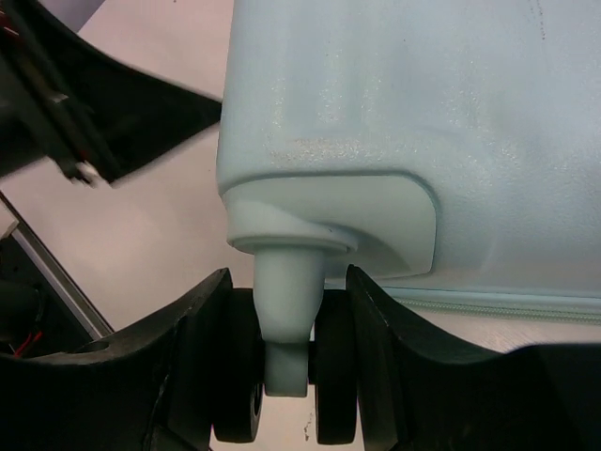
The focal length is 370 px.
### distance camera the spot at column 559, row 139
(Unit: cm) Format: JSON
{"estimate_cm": 10.7}

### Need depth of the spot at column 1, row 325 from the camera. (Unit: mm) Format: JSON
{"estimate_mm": 356}

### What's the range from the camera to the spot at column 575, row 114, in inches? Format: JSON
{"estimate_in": 4.2}

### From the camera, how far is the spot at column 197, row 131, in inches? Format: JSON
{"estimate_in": 8.5}

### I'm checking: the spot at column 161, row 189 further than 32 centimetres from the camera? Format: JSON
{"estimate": true}

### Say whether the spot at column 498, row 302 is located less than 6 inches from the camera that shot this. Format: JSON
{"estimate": false}

